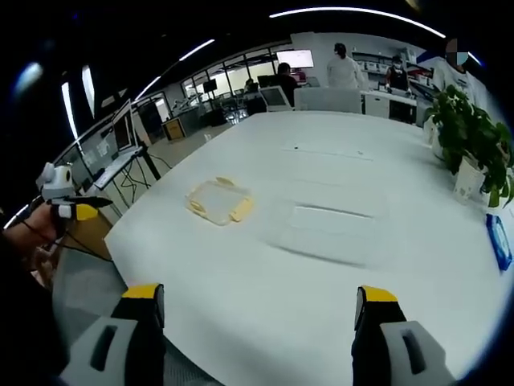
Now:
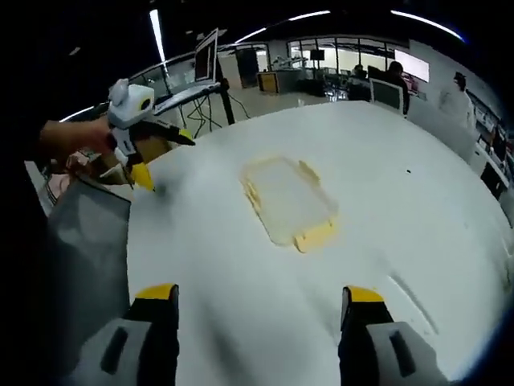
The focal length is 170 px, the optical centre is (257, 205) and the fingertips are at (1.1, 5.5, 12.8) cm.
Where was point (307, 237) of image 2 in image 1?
[237, 211]
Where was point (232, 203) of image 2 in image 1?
[186, 220]
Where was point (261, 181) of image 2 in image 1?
[200, 198]
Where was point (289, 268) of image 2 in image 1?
[234, 231]
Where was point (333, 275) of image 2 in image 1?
[261, 222]
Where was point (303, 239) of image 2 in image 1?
[234, 213]
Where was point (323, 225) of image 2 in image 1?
[243, 202]
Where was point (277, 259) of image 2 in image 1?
[225, 231]
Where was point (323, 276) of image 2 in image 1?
[255, 225]
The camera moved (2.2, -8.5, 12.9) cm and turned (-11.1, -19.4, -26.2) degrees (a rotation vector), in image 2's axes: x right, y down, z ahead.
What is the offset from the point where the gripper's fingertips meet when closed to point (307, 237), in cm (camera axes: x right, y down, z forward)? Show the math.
In image 1: (237, 211)
Lens distortion: small
With the camera's turn undone = (237, 211) rotated by (11.1, 19.4, 26.2) degrees = (301, 182)
Parallax in y = 182 − 237 = -55 px
Pixels from centre = 182 − 205 = -23 px
Depth = (focal length × move down − pixels from centre × move ahead) ÷ parallax = (170 × (-8.5) − (-23) × 12.9) ÷ (-55) = (-1445 − (-296.7)) ÷ (-55) = -1148.3 ÷ (-55) = 20.9 cm
Right of the camera ≈ 6.4 cm
Down from the camera ≈ 4.0 cm
Offset = (right, down, depth) − fingertips = (6.4, 4.0, 20.9) − (1.1, 5.5, 12.8) = (5.3, -1.5, 8.1) cm
Is that point where the fingertips would close? no
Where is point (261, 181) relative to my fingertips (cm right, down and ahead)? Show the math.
In image 1: (200, 198)
Lens distortion: small
With the camera's turn undone = (200, 198) rotated by (11.1, 19.4, 26.2) degrees = (273, 155)
Parallax in y = 155 − 181 = -26 px
Pixels from centre = 155 − 205 = -50 px
Depth = (focal length × move down − pixels from centre × move ahead) ÷ parallax = (170 × (-8.5) − (-50) × 12.9) ÷ (-26) = (-1445 − (-645)) ÷ (-26) = -800 ÷ (-26) = 30.8 cm
Right of the camera ≈ 0.6 cm
Down from the camera ≈ -4.5 cm
Offset = (right, down, depth) − fingertips = (0.6, -4.5, 30.8) − (1.1, 5.5, 12.8) = (-0.5, -10.0, 18.0) cm
Is that point where the fingertips would close? no
